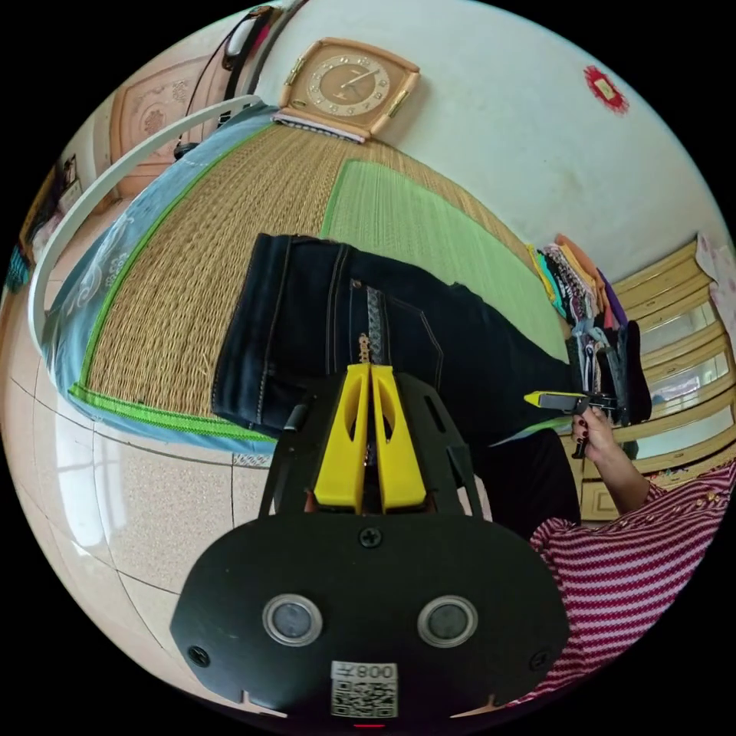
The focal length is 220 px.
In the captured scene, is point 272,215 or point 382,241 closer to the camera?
point 272,215

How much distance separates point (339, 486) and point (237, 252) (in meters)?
0.290

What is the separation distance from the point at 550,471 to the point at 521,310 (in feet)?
1.565

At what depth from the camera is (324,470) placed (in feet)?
0.227

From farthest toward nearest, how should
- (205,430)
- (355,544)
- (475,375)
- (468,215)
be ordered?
(468,215) → (475,375) → (205,430) → (355,544)

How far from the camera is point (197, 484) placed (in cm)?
50.1

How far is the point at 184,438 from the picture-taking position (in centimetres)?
15.0

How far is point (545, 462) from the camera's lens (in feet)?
1.303

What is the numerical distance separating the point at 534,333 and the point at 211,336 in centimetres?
80.1

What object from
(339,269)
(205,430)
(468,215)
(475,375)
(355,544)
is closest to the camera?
(355,544)

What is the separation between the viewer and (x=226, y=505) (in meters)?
0.525

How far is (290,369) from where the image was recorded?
0.169 m

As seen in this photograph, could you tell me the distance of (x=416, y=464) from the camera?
0.071 m

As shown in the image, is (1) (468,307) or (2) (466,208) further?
(2) (466,208)

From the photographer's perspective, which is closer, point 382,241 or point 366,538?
point 366,538

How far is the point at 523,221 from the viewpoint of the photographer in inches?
28.57

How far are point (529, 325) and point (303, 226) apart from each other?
2.226ft

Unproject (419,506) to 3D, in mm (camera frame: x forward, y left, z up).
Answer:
(62, -15, -42)

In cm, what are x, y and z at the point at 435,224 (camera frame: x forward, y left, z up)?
(45.7, -16.1, 38.6)

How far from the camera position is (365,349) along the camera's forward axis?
0.224 m

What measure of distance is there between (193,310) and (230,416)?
5.27 inches

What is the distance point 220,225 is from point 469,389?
442 mm

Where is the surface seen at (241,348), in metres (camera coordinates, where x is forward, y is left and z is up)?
(0.150, 0.101, 0.021)
